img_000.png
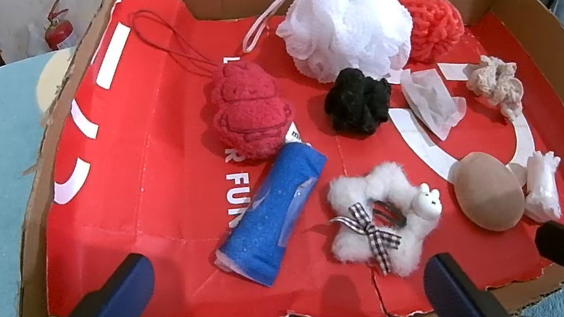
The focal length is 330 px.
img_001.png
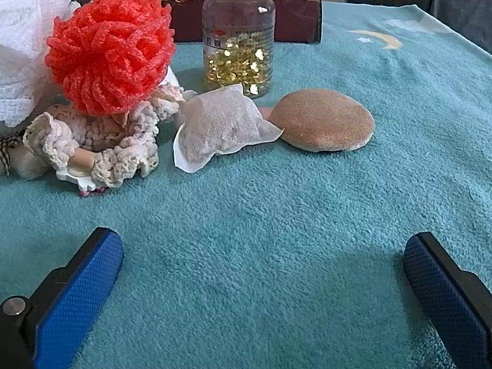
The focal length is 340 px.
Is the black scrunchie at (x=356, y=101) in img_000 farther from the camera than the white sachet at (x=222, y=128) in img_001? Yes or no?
yes
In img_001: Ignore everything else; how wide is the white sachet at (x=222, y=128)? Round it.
around 4 centimetres
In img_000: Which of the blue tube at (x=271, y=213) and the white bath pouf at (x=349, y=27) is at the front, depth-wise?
the blue tube
